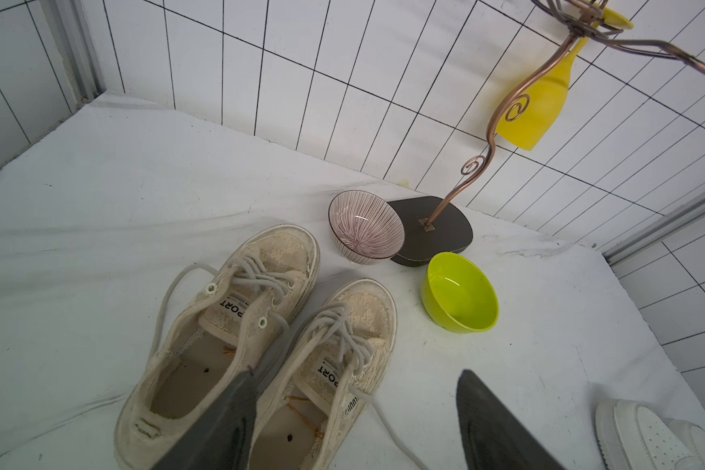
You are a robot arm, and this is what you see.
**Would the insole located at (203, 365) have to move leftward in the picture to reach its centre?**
No.

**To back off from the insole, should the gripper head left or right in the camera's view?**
Right.

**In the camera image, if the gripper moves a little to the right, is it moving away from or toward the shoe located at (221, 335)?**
Away from.

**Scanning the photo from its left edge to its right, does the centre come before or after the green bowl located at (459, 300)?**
Before.

